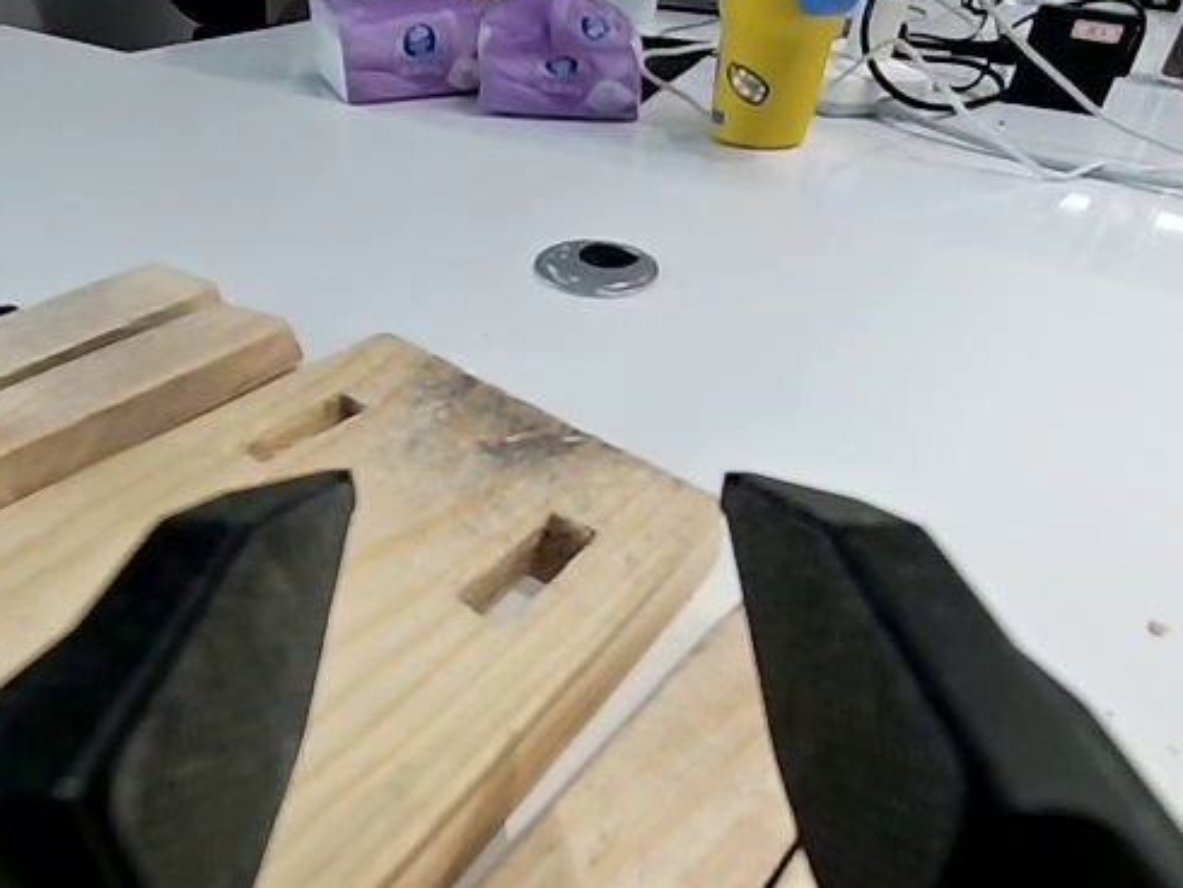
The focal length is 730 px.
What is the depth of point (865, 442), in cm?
24.7
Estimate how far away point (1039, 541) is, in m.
0.212
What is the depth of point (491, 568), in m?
0.170
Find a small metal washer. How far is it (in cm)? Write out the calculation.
Pixel: (607, 271)
Edge pixels: (537, 270), (657, 270)
Size in pixels = 657 − 537 = 120 px
Physical size ≈ 5.6 cm
Depth = focal length × physical size ÷ size in pixels = 730 × 5.6 ÷ 120 = 34.1 cm
